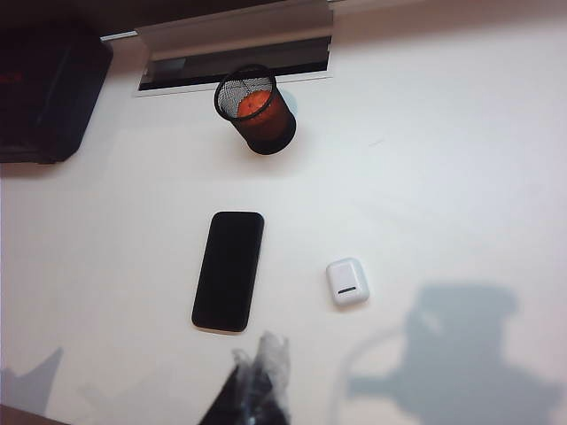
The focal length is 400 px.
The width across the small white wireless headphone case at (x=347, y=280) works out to 4 centimeters.
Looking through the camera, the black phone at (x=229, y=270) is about 55 centimeters away.
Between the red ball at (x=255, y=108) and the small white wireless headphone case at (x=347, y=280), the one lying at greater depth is the red ball.
